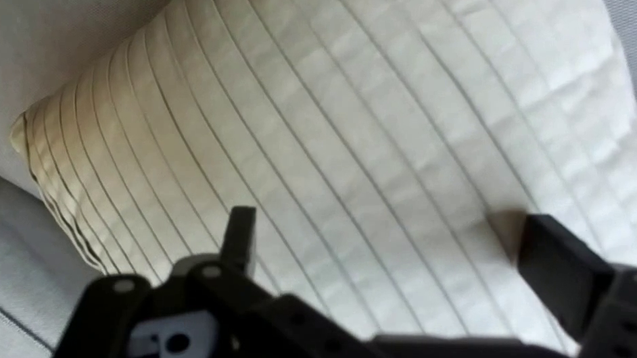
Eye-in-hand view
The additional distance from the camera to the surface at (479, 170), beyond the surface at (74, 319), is 7.5 cm.
